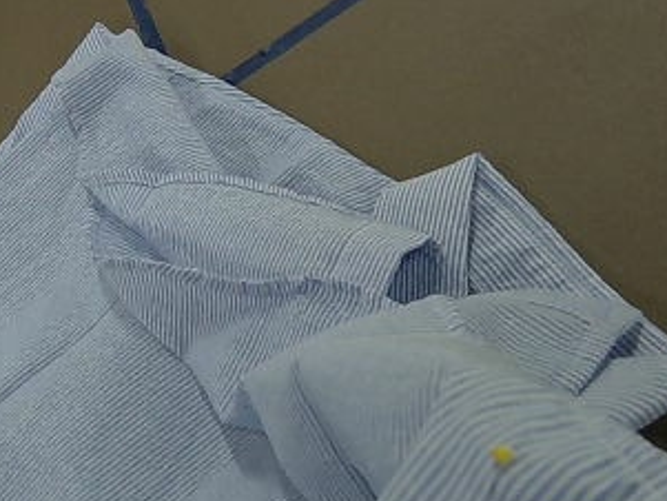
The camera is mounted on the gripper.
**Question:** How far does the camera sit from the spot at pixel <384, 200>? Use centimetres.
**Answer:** about 44.3 cm

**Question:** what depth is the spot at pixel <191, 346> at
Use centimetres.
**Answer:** about 44.8 cm

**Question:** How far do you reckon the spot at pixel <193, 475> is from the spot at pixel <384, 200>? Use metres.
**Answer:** about 0.143 m

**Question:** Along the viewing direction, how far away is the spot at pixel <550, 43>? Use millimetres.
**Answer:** about 449 mm

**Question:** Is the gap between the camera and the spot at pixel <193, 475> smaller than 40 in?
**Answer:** yes

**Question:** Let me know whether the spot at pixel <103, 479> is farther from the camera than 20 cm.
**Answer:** yes

